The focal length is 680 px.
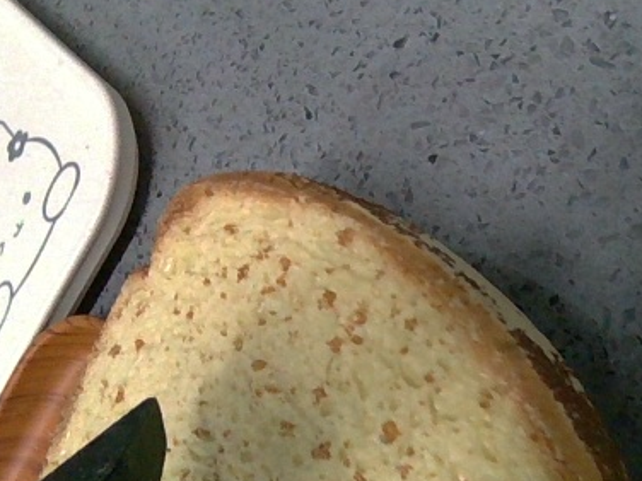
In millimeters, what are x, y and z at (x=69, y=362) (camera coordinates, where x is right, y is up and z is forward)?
(-69, -34, 191)

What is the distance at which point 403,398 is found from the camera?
0.088m

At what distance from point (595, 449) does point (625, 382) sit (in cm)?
3.8

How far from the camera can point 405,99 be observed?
0.149 meters

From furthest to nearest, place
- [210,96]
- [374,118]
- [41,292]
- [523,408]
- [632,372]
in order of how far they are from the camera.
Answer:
[41,292] > [210,96] > [374,118] > [632,372] > [523,408]

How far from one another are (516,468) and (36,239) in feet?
0.608

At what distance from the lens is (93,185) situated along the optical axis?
0.209m

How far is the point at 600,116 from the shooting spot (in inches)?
4.79

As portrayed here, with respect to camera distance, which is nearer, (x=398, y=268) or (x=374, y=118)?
(x=398, y=268)

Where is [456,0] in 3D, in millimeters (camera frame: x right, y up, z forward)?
(30, 52, 147)

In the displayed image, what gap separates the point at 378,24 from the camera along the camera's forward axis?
0.159 meters

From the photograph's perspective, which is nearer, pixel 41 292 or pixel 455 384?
pixel 455 384

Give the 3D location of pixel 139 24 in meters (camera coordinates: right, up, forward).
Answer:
(-0.057, 0.068, 0.220)

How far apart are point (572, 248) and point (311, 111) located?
0.074 m

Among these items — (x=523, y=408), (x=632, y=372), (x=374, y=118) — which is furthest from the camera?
(x=374, y=118)

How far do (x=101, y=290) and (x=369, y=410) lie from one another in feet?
0.425

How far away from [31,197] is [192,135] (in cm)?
7.1

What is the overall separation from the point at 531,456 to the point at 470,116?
0.080 metres

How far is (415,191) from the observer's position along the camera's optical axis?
0.466 feet

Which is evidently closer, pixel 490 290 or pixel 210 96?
pixel 490 290

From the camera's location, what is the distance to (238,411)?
10.8 centimetres

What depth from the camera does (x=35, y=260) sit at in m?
0.220

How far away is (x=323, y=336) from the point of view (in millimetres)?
98
